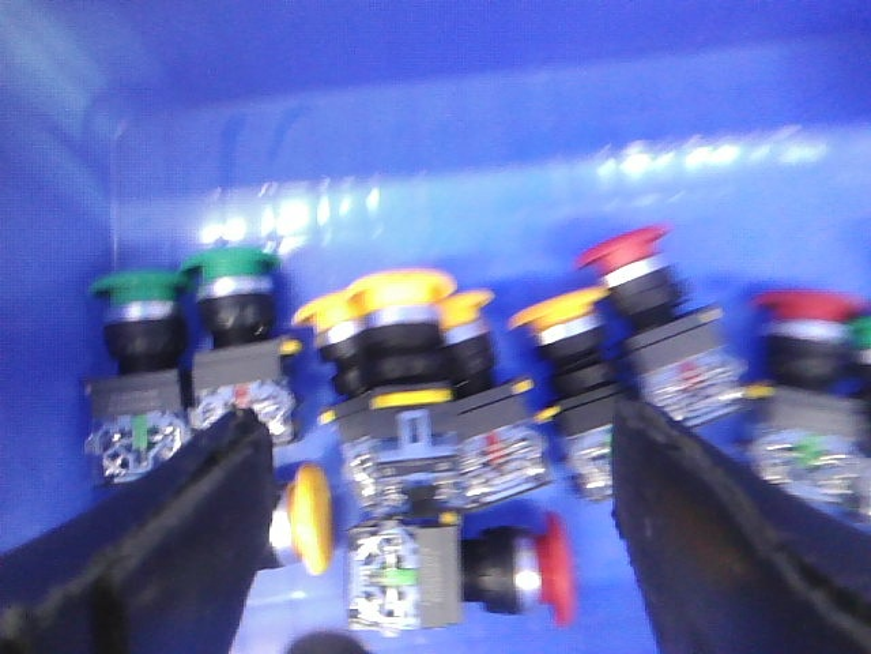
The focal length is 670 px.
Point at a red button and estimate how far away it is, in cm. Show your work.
Pixel: (551, 571)
Edge pixels: (539, 571), (575, 566)
Size in pixels = sqrt((575 - 539)^2 + (571 - 566)^2) = 36 px
True size ≈ 1.3 cm
Distance from the camera = focal length * true size / size in pixels = 670 * 1.3 / 36 = 24.2 cm
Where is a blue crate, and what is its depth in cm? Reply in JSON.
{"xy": [408, 177], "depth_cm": 29.4}
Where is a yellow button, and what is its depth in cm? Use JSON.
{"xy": [310, 518], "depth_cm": 23.2}
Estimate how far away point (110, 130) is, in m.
0.292
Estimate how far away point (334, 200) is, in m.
0.292
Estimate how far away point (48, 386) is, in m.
0.228
